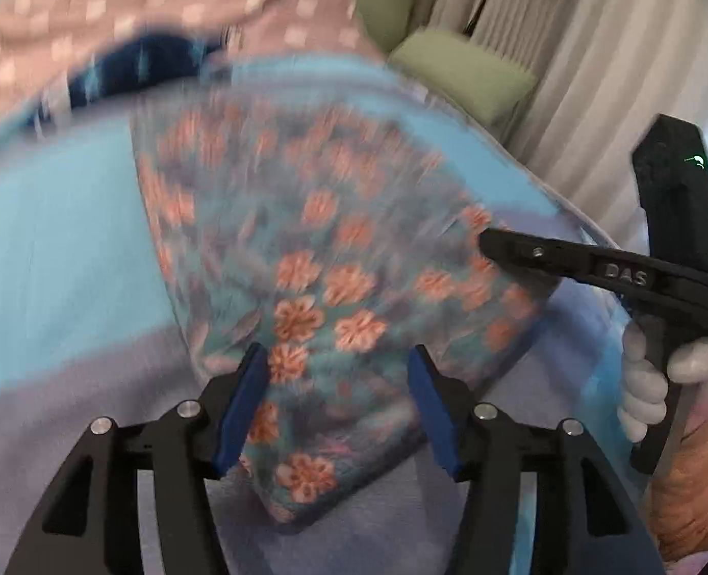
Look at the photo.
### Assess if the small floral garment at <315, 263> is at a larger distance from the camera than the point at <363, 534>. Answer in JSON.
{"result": true}

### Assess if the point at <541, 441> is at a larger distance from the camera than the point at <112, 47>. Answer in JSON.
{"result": false}

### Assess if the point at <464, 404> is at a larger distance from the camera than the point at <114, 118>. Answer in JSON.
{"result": false}

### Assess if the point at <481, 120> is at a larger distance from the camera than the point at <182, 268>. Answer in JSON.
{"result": true}

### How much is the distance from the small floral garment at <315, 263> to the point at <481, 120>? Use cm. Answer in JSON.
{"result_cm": 94.0}

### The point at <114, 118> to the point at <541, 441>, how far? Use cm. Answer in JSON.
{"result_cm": 41.2}

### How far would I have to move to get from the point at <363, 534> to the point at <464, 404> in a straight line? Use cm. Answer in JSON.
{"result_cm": 7.7}

